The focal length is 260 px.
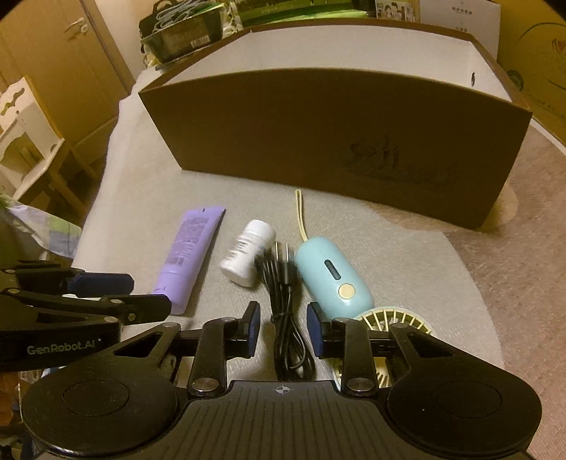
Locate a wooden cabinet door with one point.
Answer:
(71, 53)

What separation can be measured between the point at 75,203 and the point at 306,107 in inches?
54.75

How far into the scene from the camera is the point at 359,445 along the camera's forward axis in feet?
0.12

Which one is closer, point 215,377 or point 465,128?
point 215,377

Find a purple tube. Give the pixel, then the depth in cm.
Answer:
[191, 247], 21.1 cm

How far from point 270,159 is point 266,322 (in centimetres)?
14.2

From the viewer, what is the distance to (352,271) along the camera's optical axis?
163 mm

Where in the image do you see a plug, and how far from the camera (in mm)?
(283,280), 170 mm

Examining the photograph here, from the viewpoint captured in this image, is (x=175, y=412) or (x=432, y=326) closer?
(x=175, y=412)

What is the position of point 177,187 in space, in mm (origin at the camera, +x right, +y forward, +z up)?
(-125, 294, 68)

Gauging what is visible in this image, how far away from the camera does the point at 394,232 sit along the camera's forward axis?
0.20m

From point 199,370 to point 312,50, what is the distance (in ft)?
1.41

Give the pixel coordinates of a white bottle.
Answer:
(247, 253)

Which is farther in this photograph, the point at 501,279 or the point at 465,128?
the point at 501,279

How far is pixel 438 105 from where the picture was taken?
4.76 inches

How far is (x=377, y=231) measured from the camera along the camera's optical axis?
20.5 centimetres

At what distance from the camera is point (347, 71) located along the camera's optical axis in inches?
5.16

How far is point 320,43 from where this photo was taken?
311 mm

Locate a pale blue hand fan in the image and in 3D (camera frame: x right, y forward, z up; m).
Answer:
(332,276), at (0.031, 0.159, -0.020)

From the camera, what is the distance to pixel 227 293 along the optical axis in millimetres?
203

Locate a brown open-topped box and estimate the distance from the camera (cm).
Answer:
(336, 141), 18.3 cm

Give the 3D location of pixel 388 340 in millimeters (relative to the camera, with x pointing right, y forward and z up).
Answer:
(38, 83, -34)

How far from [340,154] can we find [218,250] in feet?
0.42
